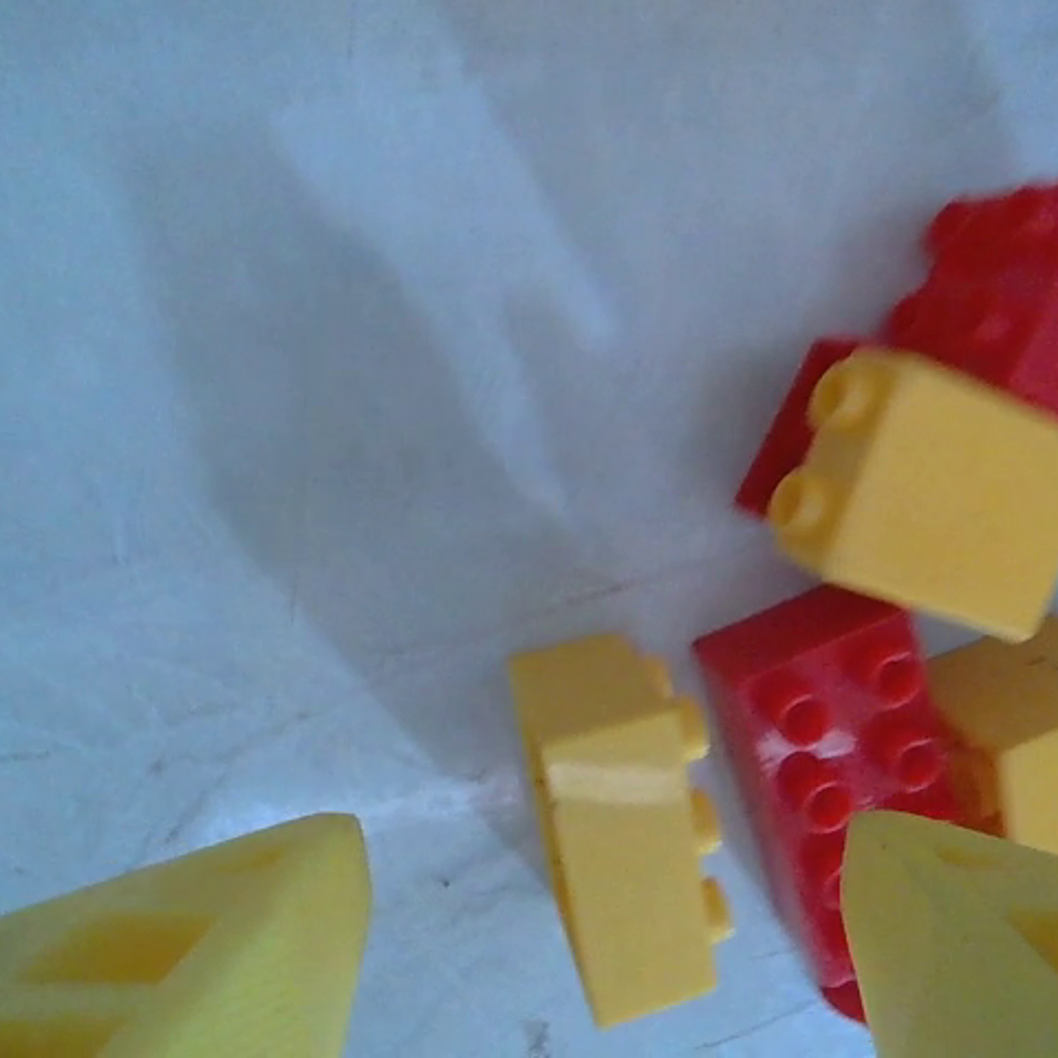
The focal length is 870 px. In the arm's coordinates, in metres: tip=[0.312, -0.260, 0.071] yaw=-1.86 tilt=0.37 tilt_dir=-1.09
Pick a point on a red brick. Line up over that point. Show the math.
Red brick: at (834, 739)
Going straight down, the gripper lands at: (556, 764)
Offset right in the picture ≈ 0.047 m
Offset up in the picture ≈ -0.006 m (measured in the arm's xy plane; from this camera angle, the point appears above the landing spot)
Picture right, in the arm's axes = (cos(yaw), sin(yaw)) = (cos(-1.86), sin(-1.86)) = (-0.285, -0.958)
Picture up, in the arm's axes = (-sin(yaw), cos(yaw)) = (0.958, -0.285)
Move = offset right × picture right + offset up × picture up = 0.047 × (-0.285, -0.958) + (-0.006) × (0.958, -0.285) = (-0.019, -0.043) m
Target = tip + move = (0.312, -0.260) + (-0.019, -0.043) = (0.293, -0.303) m
Length of the move = √((-0.019)² + (-0.043)²) = 0.047 m
Lined up before moving (within 0.02 m)? 0.047 ≥ 0.02, so no
